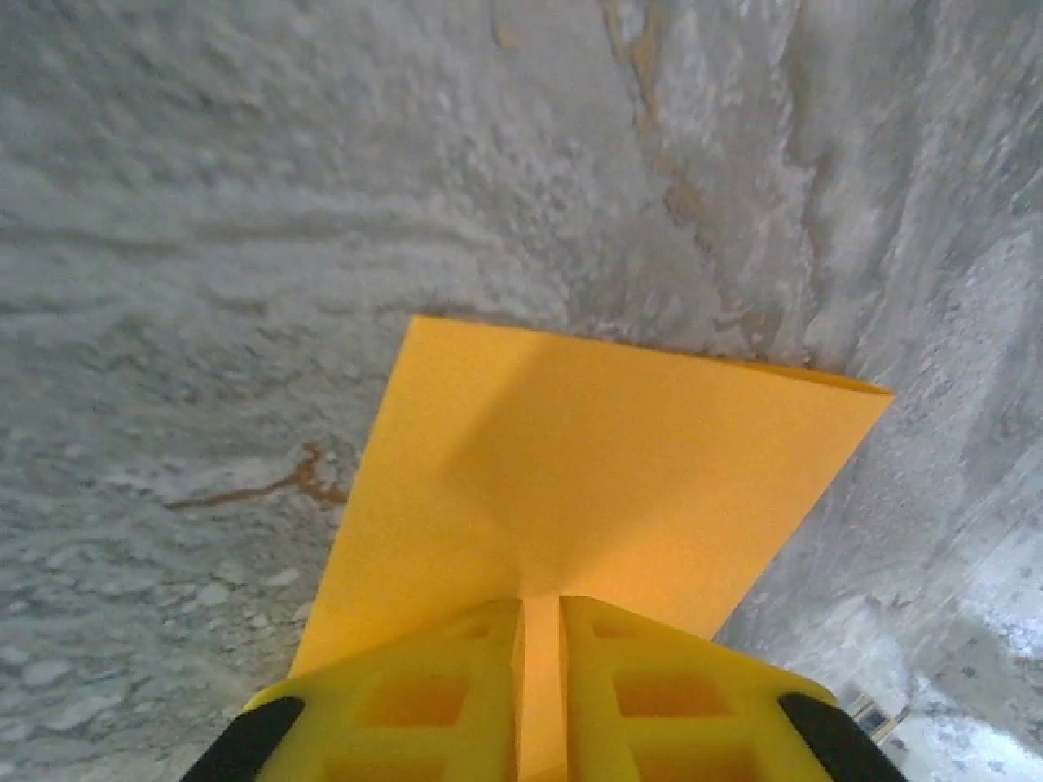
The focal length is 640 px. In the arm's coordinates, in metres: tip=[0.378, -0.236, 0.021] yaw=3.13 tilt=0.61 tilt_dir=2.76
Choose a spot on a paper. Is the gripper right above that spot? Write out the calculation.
Paper: at (603, 473)
Where the gripper would land: (518, 605)
Gap right in the picture: about 0.012 m
Gap up in the picture: about 0.024 m
Picture right, in the arm's axes = (cos(yaw), sin(yaw)) = (cos(3.13), sin(3.13)) = (-1.000, 0.012)
Picture up, in the arm's axes = (-sin(yaw), cos(yaw)) = (-0.012, -1.000)
Move = gap right * picture right + gap up * picture up = 0.012 * (-1.000, 0.012) + 0.024 * (-0.012, -1.000) = (-0.012, -0.024) m
Target = tip + move = (0.378, -0.236) + (-0.012, -0.024) = (0.366, -0.260) m
Length of the move = sqrt((-0.012)^2 + (-0.024)^2) = 0.027 m
Lined up (within 0.02 m)? 0.027 >= 0.02, so no
